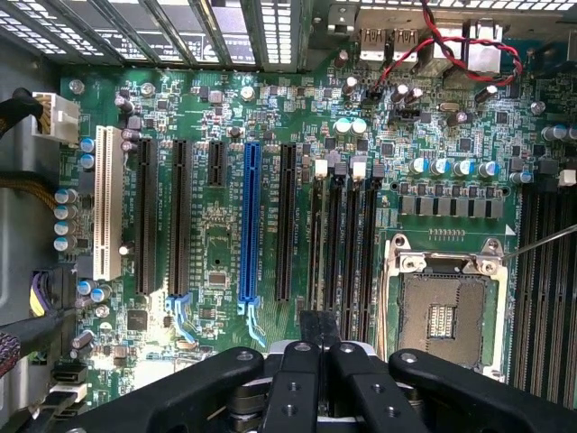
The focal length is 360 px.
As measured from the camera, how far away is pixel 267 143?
0.674 ft

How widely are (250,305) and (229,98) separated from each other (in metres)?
0.118

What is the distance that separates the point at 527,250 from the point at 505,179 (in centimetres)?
4.3

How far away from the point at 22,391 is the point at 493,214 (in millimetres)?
288

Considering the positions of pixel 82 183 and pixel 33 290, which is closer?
pixel 33 290

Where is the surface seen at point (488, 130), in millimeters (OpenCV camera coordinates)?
(117, -53, 205)

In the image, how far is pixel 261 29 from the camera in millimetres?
155

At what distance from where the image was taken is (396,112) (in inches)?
7.80

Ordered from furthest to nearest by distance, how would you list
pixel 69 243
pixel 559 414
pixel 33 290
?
pixel 69 243
pixel 33 290
pixel 559 414

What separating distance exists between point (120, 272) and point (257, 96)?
129 millimetres

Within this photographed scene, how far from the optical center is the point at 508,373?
8.37 inches

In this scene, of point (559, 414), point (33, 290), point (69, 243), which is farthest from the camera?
point (69, 243)

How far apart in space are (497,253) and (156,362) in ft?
0.698

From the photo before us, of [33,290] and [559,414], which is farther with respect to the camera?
[33,290]

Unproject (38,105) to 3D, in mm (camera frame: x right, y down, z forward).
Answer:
(-115, -53, 162)

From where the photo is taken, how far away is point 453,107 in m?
0.203

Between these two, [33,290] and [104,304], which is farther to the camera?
[104,304]

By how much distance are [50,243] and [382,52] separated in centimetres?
21.6

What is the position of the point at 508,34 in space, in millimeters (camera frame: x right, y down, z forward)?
(117, -99, 186)

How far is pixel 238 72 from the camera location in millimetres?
204

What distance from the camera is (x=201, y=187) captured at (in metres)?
0.207

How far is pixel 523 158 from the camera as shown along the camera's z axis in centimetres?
20.6

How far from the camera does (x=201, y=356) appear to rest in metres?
0.211
